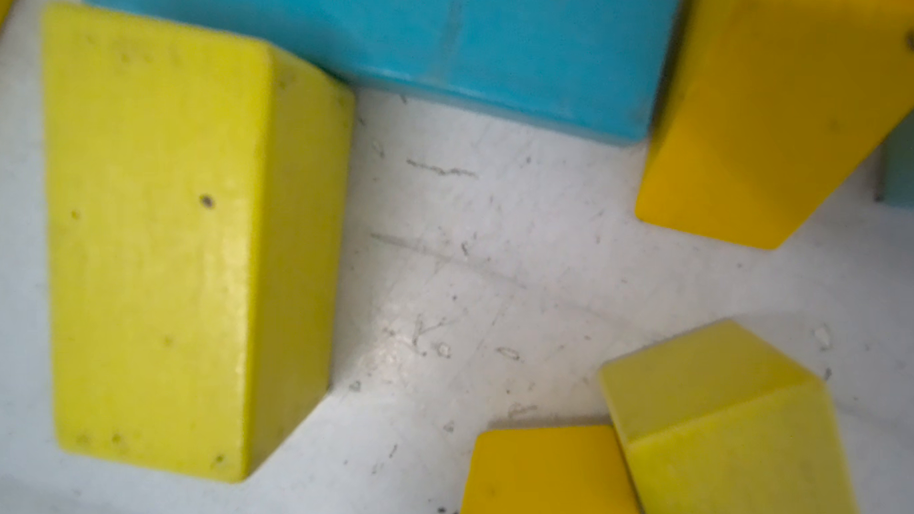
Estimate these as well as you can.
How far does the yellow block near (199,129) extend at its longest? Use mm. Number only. 58
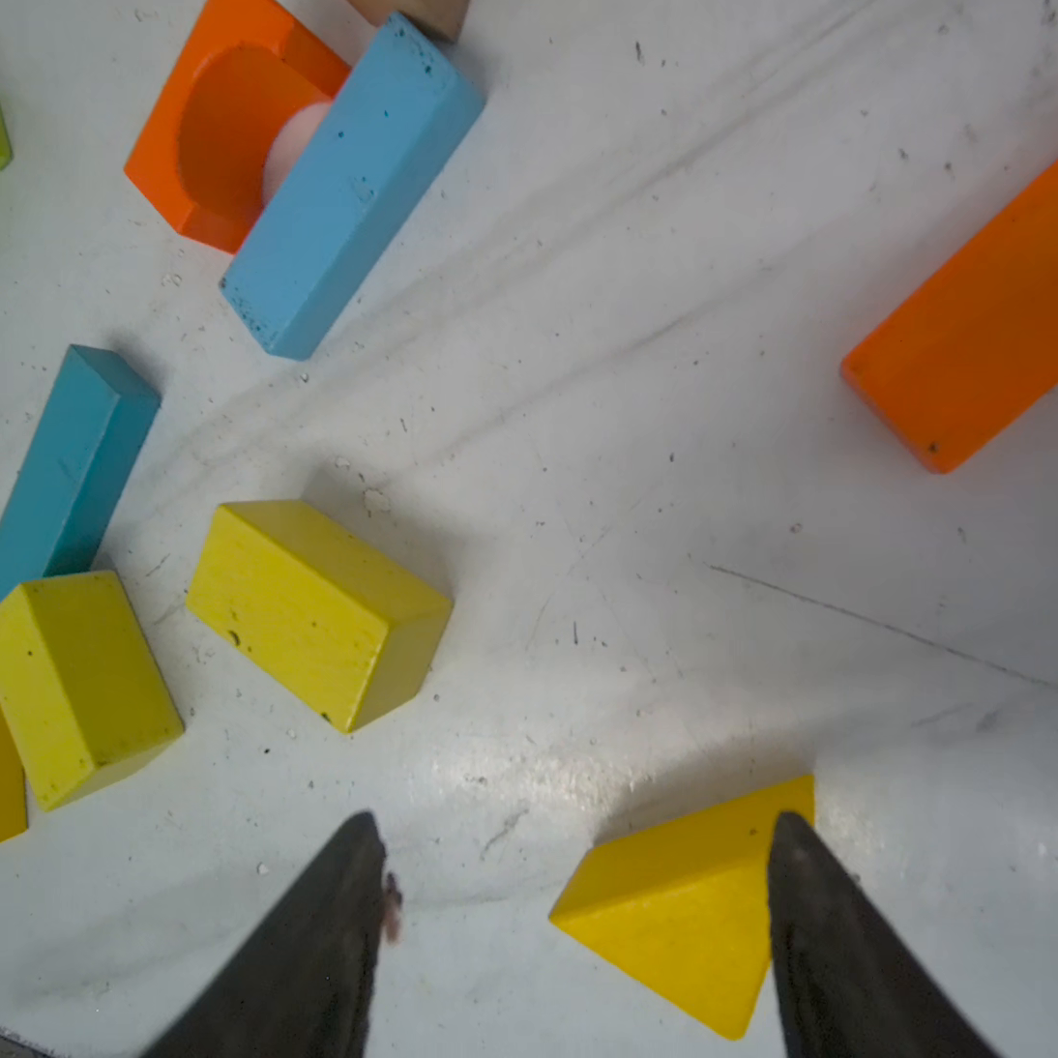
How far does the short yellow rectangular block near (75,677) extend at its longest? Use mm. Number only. 63
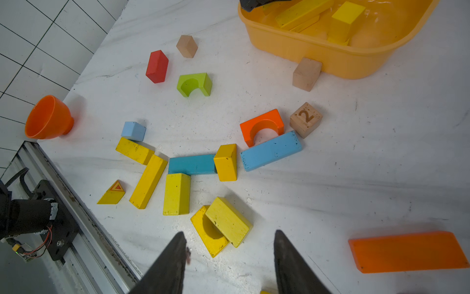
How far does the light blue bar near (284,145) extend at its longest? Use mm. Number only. 86
